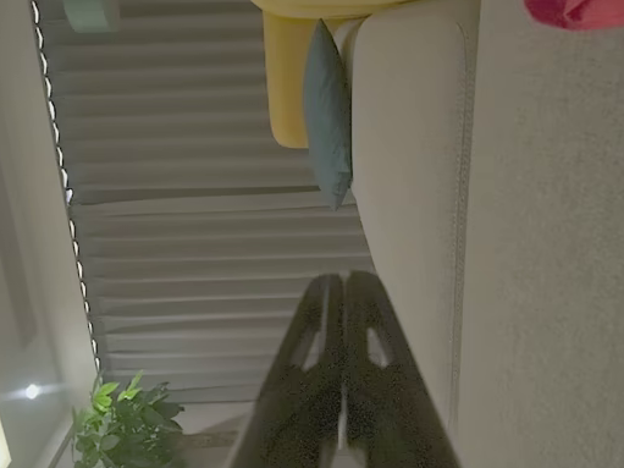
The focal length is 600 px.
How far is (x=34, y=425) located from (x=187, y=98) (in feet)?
8.021

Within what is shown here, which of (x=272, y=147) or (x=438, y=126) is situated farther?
(x=272, y=147)

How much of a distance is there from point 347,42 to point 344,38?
0.108 ft

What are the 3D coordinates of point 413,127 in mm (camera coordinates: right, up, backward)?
(127, 133, -748)

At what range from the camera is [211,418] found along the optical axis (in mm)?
4292

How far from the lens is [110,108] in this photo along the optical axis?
389.0 centimetres

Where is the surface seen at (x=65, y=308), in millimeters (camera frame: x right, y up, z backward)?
(-1730, -526, -4289)

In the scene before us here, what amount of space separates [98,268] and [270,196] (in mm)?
1299

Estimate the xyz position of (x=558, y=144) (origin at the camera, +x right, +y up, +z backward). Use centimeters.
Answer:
(10.7, 3.9, -25.6)

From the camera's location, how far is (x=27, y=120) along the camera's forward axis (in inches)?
153.10

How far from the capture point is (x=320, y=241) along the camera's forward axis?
13.616 ft

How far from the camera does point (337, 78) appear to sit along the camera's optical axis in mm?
1791

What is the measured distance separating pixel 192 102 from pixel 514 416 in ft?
12.380

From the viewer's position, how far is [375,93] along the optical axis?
1103mm

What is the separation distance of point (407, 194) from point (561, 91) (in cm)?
52.3

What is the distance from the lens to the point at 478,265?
15.65 inches

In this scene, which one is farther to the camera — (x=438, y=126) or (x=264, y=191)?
(x=264, y=191)

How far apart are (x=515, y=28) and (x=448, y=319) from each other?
447 millimetres

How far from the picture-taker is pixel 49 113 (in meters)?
3.877

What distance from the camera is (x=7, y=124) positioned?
3.887 m

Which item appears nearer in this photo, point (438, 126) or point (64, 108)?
point (438, 126)
